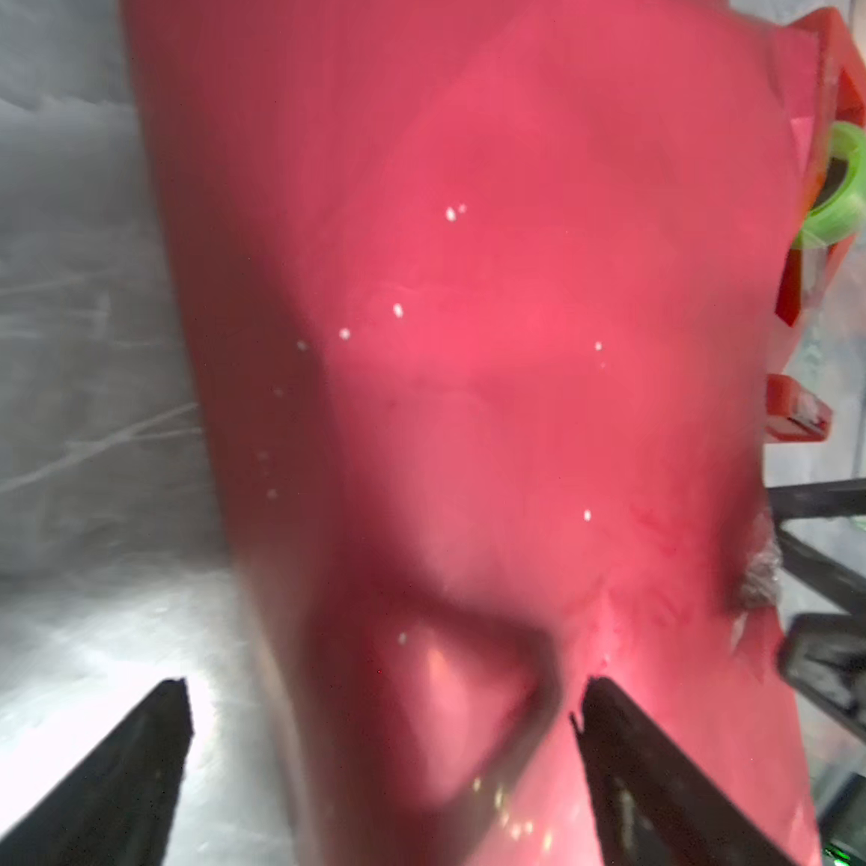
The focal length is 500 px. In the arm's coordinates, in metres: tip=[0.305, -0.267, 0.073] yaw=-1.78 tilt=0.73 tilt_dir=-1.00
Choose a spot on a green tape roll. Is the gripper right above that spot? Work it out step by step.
Green tape roll: at (835, 218)
Spot straight below the gripper: (388, 711)
Offset right in the picture ≈ 0.188 m
Offset up in the picture ≈ 0.123 m
Picture right, in the arm's axes = (cos(yaw), sin(yaw)) = (cos(-1.78), sin(-1.78)) = (-0.208, -0.978)
Picture up, in the arm's axes = (-sin(yaw), cos(yaw)) = (0.978, -0.208)
Move = offset right * picture right + offset up * picture up = 0.188 * (-0.208, -0.978) + 0.123 * (0.978, -0.208) = (0.081, -0.209) m
New position = tip + move = (0.305, -0.267) + (0.081, -0.209) = (0.386, -0.476) m
Length of the move = sqrt(0.081^2 + (-0.209)^2) = 0.224 m
Lined up (within 0.02 m)? 0.224 >= 0.02, so no
